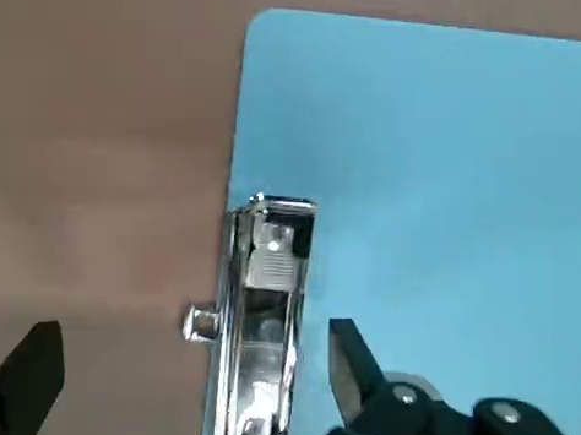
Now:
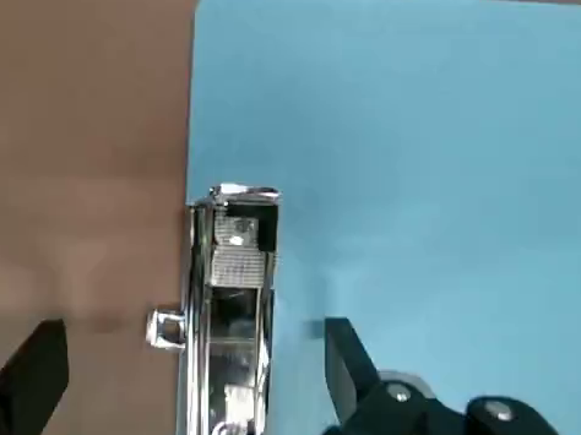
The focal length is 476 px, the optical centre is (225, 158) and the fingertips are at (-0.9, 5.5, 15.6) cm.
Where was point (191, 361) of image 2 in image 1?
[223, 355]
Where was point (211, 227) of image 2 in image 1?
[250, 232]
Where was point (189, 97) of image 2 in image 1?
[236, 111]
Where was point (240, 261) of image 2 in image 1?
[275, 265]
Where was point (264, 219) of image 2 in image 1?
[299, 228]
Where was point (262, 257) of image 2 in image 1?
[296, 263]
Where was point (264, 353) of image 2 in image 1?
[291, 352]
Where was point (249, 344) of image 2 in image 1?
[278, 342]
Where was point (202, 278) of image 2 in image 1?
[239, 279]
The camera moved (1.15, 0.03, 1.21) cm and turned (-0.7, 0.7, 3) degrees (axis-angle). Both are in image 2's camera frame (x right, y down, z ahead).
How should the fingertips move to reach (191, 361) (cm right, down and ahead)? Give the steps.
Same point in image 1: (223, 355)
Lens distortion: small
With the camera's turn undone = (223, 355) rotated by (0.7, -0.7, -3) degrees = (227, 348)
Disparity in x = 227 - 191 = 36 px
Pixels from centre = 227 - 225 = 2 px
Depth = (focal length * move right - pixels from centre * move ahead) / disparity = (476 * 1.15 - 2 * 1.21) / 36 = (547.4 - 2.42) / 36 = 544.98 / 36 = 15.1 cm
Right of the camera = (x - centre x) * depth / focal length = (191 - 225) * 15.1 / 476 = -1.1 cm
Down from the camera = (y - centre y) * depth / focal length = (361 - 158) * 15.1 / 476 = 6.4 cm
Offset = (right, down, depth) - fingertips = (-1.1, 6.4, 15.1) - (-0.9, 5.5, 15.6) = (-0.2, 0.9, -0.5) cm
Between the fingers? yes
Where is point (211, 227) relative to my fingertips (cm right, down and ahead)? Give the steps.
Same point in image 1: (250, 232)
Lens distortion: small
With the camera's turn undone = (250, 232) rotated by (0.7, -0.7, -3) degrees = (248, 225)
Disparity in x = 248 - 211 = 37 px
Pixels from centre = 248 - 225 = 23 px
Depth = (focal length * move right - pixels from centre * move ahead) / disparity = (476 * 1.15 - 23 * 1.21) / 37 = (547.4 - 27.83) / 37 = 519.57 / 37 = 14.0 cm
Right of the camera = (x - centre x) * depth / focal length = (211 - 225) * 14.0 / 476 = -0.4 cm
Down from the camera = (y - centre y) * depth / focal length = (227 - 158) * 14.0 / 476 = 2.0 cm
Offset = (right, down, depth) - fingertips = (-0.4, 2.0, 14.0) - (-0.9, 5.5, 15.6) = (0.5, -3.5, -1.6) cm
Between the fingers? no
